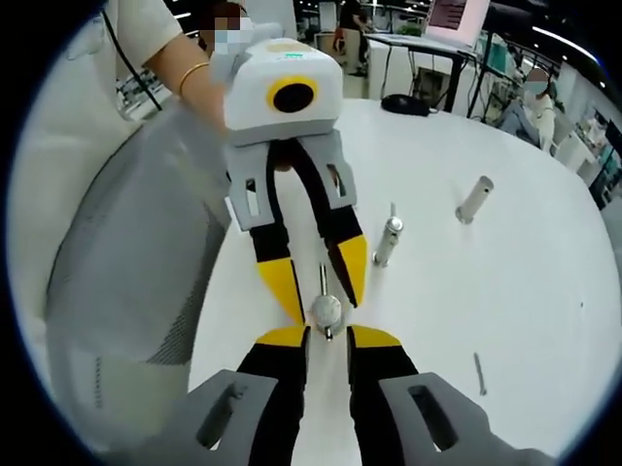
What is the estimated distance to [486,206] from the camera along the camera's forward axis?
8.79 inches

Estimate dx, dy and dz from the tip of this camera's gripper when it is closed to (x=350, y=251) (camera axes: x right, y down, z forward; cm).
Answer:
(1.4, -5.1, 0.7)

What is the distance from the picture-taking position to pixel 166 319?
207mm

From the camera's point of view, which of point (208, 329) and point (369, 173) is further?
point (369, 173)

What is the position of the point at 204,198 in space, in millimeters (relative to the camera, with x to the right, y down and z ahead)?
(-162, -52, 249)

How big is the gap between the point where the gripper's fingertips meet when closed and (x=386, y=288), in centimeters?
8.2

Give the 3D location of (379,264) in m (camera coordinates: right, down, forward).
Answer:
(0.056, 0.028, 0.194)

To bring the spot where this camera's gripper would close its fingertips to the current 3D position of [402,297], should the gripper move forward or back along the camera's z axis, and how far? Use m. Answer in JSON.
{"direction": "forward", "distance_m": 0.052}

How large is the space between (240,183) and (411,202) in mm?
198

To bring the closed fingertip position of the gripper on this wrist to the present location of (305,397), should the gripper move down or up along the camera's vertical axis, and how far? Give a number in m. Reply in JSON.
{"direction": "down", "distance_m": 0.077}

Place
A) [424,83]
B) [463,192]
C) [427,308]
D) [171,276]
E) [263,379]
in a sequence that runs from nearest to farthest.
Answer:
[263,379]
[427,308]
[171,276]
[463,192]
[424,83]

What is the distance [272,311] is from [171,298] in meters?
0.16

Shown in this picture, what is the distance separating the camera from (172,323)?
216 millimetres

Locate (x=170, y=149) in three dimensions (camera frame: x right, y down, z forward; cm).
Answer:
(-18.7, -10.8, 18.7)

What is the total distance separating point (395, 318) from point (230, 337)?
0.510 feet

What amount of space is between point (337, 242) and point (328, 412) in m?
0.15

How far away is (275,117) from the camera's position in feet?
0.35

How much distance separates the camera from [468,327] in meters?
0.15

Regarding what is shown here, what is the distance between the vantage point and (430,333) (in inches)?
6.12

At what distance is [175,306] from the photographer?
8.64 inches

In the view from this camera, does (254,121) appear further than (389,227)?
No

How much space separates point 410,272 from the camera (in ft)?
0.62

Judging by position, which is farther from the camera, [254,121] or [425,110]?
[425,110]

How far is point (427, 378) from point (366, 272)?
138mm

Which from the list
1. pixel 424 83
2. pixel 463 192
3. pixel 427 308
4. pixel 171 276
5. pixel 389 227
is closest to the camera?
pixel 389 227

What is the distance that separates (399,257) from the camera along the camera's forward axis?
0.650 ft

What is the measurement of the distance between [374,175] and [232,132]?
0.659 feet
